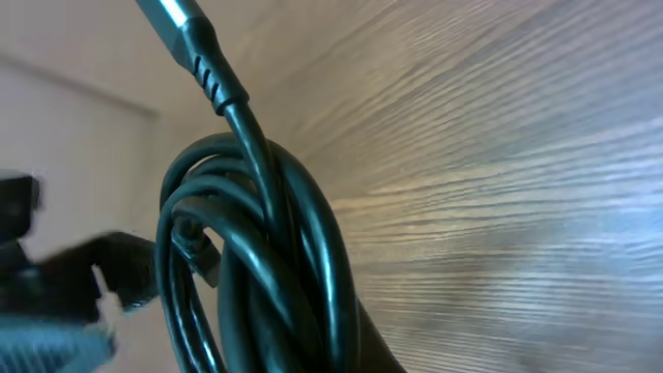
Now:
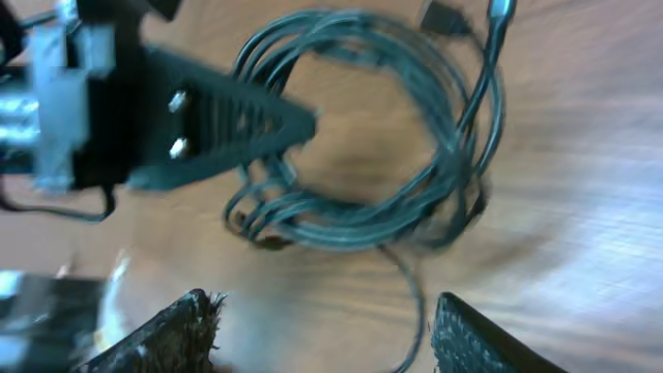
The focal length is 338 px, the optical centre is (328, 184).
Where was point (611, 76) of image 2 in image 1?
[452, 153]
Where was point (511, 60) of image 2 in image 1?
[383, 148]
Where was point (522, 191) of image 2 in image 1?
[414, 265]
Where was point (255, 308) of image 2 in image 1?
out of view
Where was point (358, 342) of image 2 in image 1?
out of view
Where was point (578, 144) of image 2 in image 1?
[444, 215]
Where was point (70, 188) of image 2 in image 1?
moved
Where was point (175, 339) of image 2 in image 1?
on the gripper
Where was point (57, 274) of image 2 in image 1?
out of view
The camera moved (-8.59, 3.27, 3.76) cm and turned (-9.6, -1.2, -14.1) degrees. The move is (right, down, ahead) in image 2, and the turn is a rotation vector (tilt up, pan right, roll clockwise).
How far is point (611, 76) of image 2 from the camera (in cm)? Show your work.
In image 1: (452, 153)
Lens distortion: small
Without the rotation = (452, 153) rotated by (9.6, 1.2, 14.1) degrees = (474, 128)
Parallax in x = 474 - 611 = -137 px
Pixels from centre = 474 - 328 = 146 px
Depth = (focal length · move right - pixels from centre · move ahead) / parallax = (338 · (-8.59) - 146 · 3.76) / (-137) = (-2903.42 - 548.96) / (-137) = -3452.38 / (-137) = 25.2 cm
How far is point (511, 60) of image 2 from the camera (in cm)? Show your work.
In image 1: (383, 148)
Lens distortion: small
Without the rotation = (383, 148) rotated by (9.6, 1.2, 14.1) degrees = (406, 106)
Parallax in x = 406 - 511 = -105 px
Pixels from centre = 406 - 328 = 78 px
Depth = (focal length · move right - pixels from centre · move ahead) / parallax = (338 · (-8.59) - 78 · 3.76) / (-105) = (-2903.42 - 293.28) / (-105) = -3196.7 / (-105) = 30.4 cm
